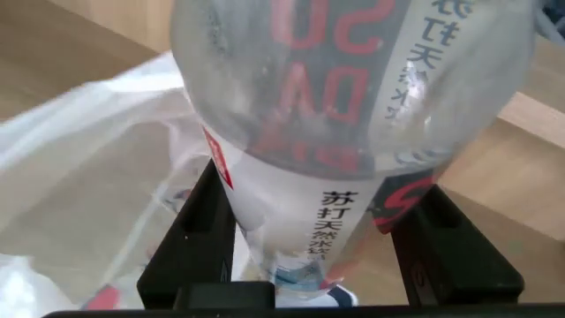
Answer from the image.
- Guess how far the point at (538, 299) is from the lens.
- Maybe 45.3 cm.
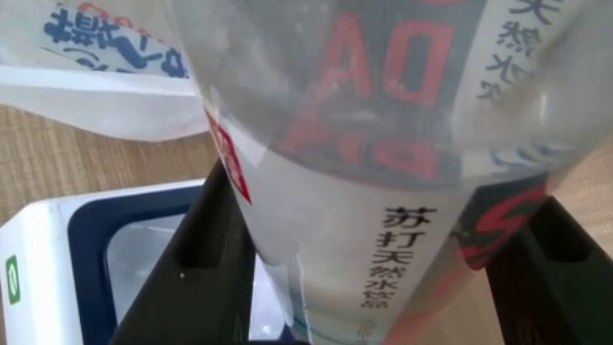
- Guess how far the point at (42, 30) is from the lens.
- Maybe 23.8 cm.
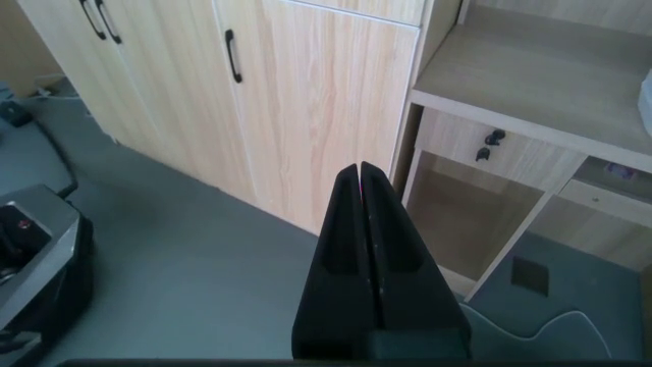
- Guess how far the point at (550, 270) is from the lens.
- Maybe 106.9 cm.
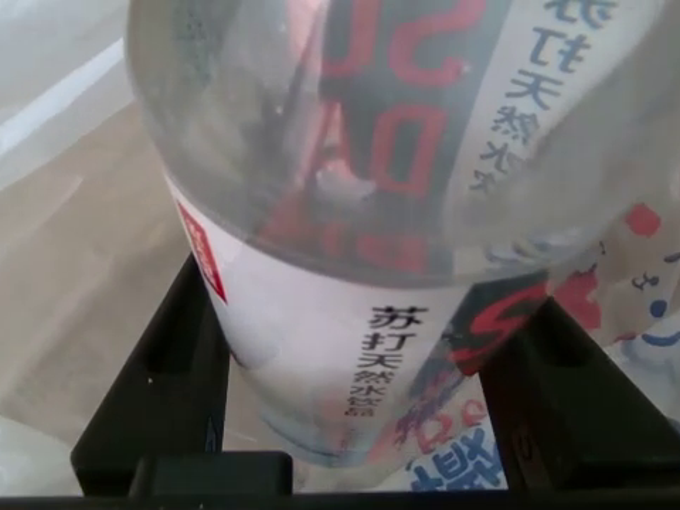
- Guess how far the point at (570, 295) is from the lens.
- Maybe 22.4 cm.
